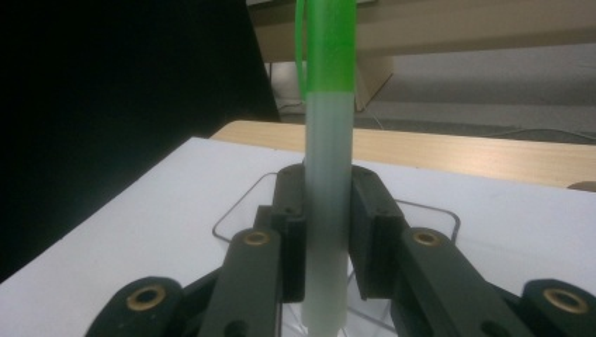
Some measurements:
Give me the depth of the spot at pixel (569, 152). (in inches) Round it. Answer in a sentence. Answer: In camera coordinates, the spot at pixel (569, 152) has a depth of 13in.
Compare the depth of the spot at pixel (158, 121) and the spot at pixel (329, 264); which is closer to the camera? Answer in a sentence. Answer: For the spot at pixel (158, 121) versus the spot at pixel (329, 264), closer to the camera is the spot at pixel (329, 264).
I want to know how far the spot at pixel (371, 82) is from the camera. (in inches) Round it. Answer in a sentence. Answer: The scene depth at the spot at pixel (371, 82) is 73in.
